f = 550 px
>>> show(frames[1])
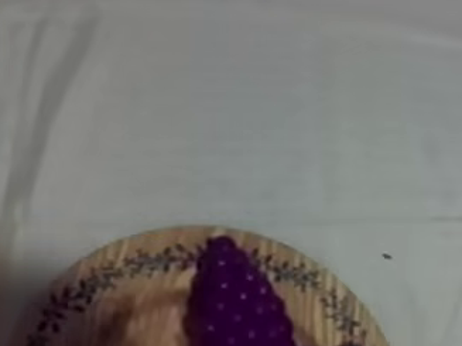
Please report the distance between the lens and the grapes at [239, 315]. about 16.8 inches
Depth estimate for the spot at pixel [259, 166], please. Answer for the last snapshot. about 20.2 inches
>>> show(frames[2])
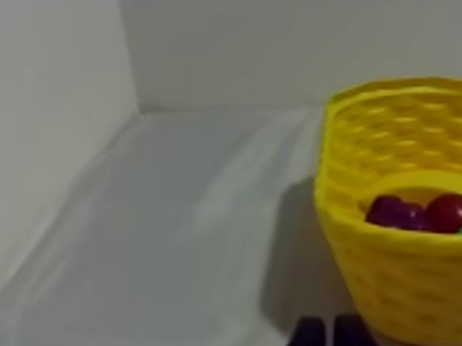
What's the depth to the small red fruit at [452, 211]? about 15.8 inches
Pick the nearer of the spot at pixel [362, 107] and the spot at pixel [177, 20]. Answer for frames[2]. the spot at pixel [362, 107]
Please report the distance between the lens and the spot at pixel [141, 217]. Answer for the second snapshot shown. about 22.1 inches
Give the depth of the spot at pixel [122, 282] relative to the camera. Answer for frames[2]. about 18.7 inches
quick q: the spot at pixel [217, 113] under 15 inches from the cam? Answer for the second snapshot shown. no
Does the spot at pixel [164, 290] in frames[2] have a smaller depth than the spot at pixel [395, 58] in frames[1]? yes
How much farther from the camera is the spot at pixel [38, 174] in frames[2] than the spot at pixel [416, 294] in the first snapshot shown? 3.8 inches
